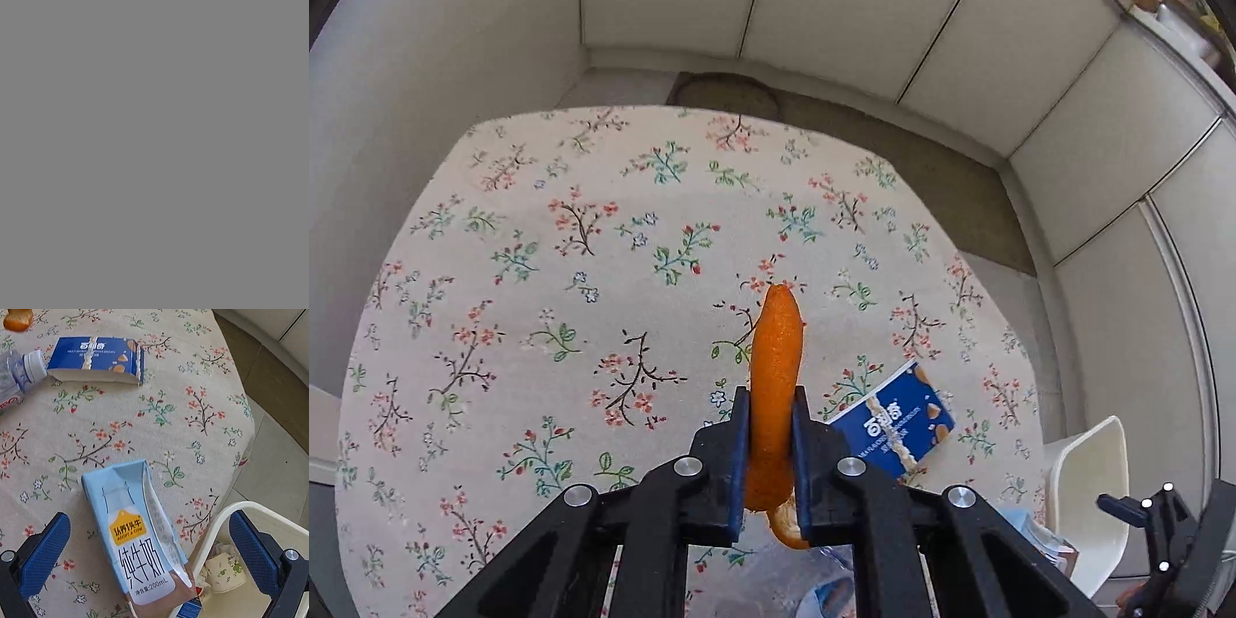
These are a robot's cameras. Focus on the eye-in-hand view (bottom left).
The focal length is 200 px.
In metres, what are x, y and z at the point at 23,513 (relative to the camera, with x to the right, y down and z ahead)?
(-0.117, 0.045, 0.145)

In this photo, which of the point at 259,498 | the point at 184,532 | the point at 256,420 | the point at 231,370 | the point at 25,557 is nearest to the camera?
the point at 25,557

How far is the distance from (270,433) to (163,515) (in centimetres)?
57.0

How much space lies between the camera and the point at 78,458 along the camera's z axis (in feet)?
0.552

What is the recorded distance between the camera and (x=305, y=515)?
507mm

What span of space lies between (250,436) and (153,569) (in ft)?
0.612

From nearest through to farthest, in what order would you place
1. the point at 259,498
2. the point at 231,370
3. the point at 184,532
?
1. the point at 184,532
2. the point at 231,370
3. the point at 259,498

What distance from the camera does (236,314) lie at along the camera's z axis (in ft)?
2.097

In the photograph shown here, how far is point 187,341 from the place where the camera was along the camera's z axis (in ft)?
0.787

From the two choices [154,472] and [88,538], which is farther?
[154,472]

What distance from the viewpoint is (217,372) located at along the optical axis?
0.245m

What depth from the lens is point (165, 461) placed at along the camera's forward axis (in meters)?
0.182

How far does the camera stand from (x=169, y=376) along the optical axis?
211mm

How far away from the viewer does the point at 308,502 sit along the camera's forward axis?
52.4 cm

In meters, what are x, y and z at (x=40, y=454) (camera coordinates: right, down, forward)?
(-0.105, -0.008, 0.162)

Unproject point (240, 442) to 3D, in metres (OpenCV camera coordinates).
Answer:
(0.097, -0.024, 0.209)

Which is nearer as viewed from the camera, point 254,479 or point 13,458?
point 13,458

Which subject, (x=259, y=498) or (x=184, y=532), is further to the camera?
(x=259, y=498)

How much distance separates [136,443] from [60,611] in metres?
0.177

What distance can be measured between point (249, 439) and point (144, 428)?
0.132 m

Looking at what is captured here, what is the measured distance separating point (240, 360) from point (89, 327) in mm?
618

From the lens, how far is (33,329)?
0.198 m

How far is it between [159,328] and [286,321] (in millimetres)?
698
